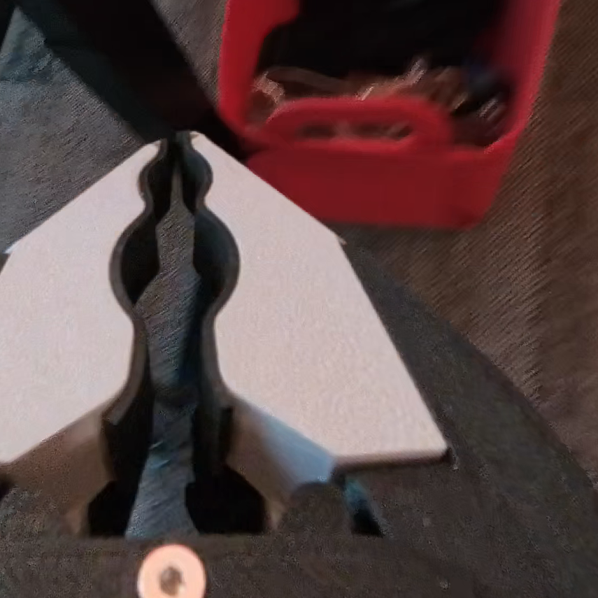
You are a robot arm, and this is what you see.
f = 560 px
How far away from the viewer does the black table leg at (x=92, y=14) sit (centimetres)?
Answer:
roughly 34.2 cm
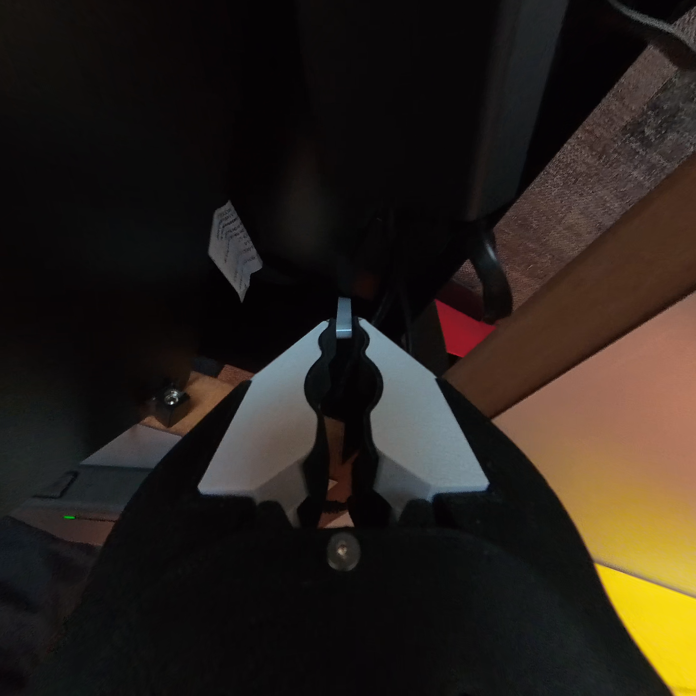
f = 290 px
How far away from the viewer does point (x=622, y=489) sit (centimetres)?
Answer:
roughly 11.6 cm
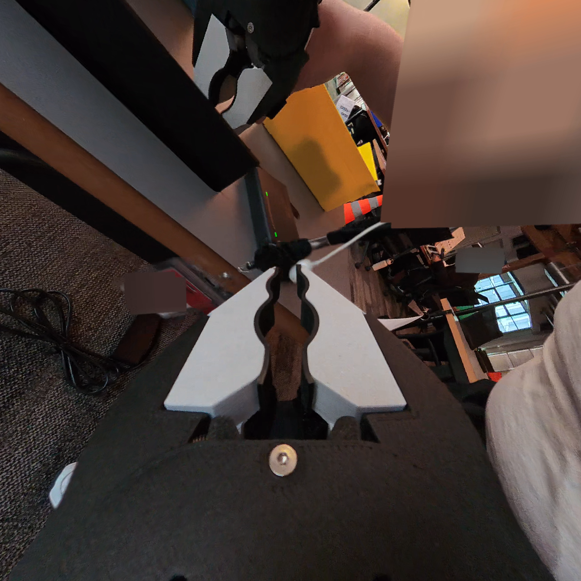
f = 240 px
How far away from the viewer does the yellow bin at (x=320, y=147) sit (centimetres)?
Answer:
roughly 38.6 cm
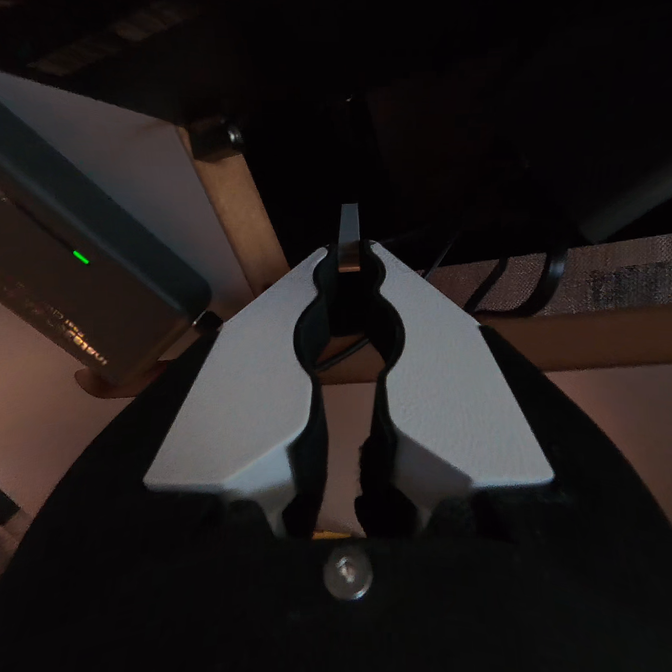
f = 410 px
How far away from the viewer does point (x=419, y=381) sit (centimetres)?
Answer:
roughly 8.3 cm
